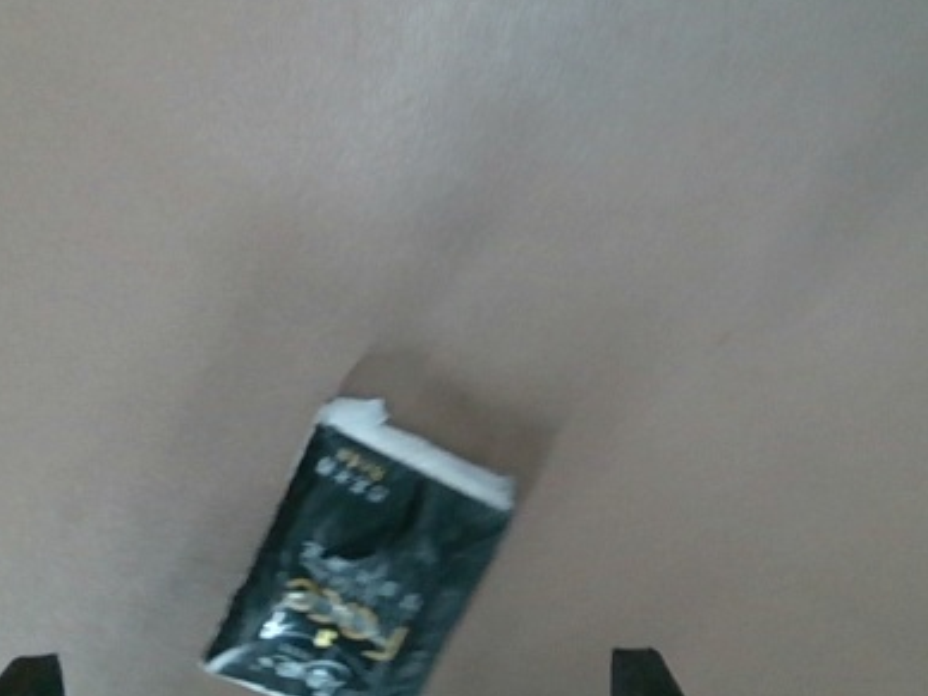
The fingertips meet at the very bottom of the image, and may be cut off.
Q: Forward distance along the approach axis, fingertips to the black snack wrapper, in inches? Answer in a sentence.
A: Counting only the direction the gripper points, the black snack wrapper is ahead of the jaw tips by 2.3 in.
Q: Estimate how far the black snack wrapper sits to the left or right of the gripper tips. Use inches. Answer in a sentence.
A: Lining my fingers up with the black snack wrapper takes a sideways move of 0.2 in right.
